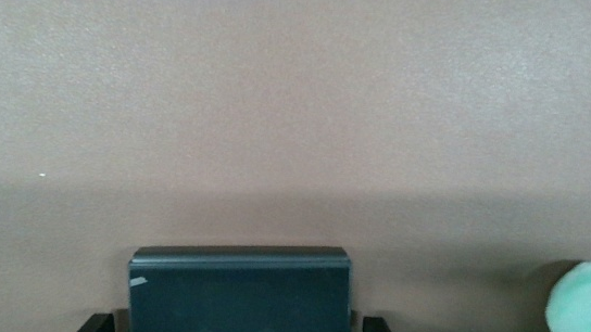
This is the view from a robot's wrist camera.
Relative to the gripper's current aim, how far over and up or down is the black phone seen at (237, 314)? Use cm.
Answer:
0.0cm left / 1.7cm up
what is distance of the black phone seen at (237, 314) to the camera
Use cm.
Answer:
13.7cm
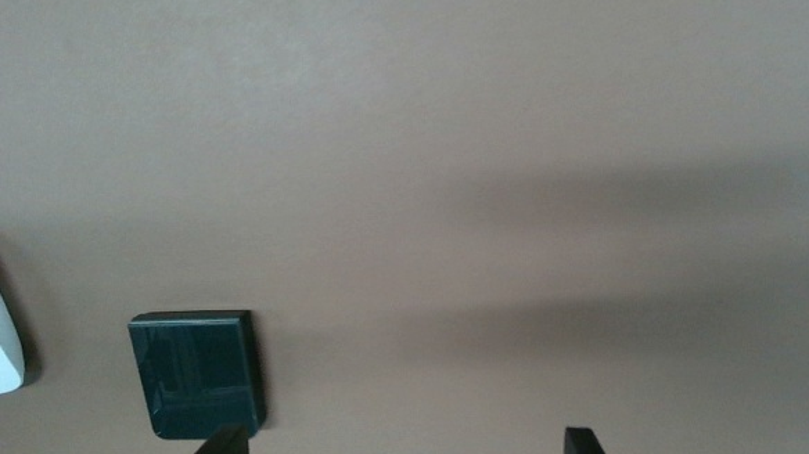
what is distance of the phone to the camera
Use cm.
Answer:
32.9cm
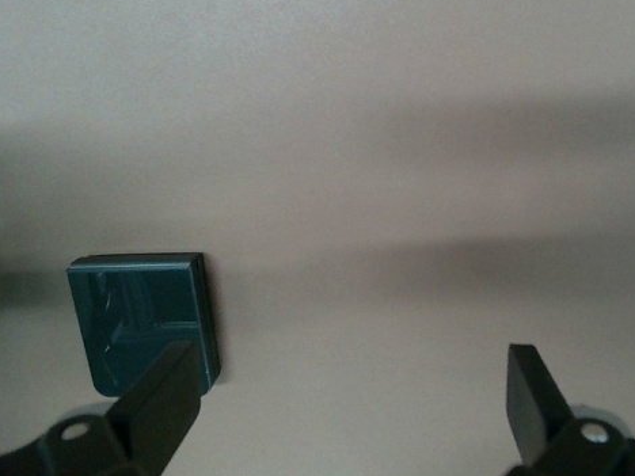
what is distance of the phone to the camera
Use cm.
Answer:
28.8cm
